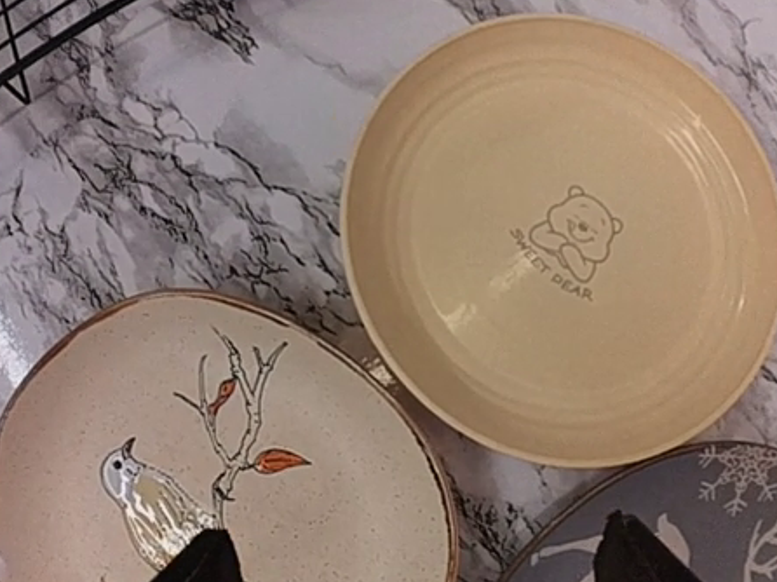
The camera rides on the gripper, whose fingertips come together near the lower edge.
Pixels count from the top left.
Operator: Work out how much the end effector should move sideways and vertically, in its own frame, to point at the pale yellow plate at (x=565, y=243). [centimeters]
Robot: 6.7 centimeters to the right / 2.2 centimeters down.
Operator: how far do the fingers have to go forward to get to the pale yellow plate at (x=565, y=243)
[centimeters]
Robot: 17.0 centimeters.
